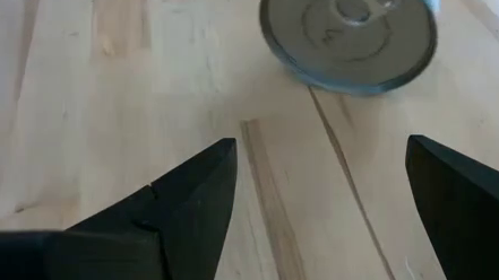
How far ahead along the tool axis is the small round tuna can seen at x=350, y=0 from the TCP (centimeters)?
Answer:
6.9 cm
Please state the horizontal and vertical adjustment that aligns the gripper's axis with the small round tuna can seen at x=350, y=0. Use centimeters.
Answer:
right: 1.3 cm / up: 3.8 cm
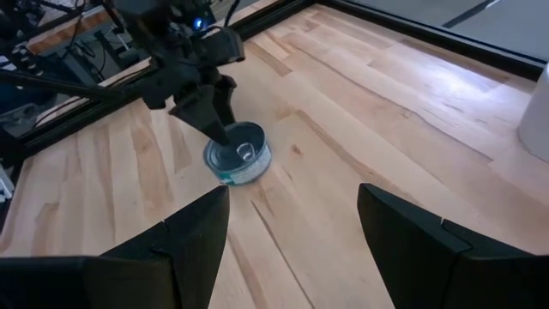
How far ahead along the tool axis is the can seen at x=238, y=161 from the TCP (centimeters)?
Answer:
22.9 cm
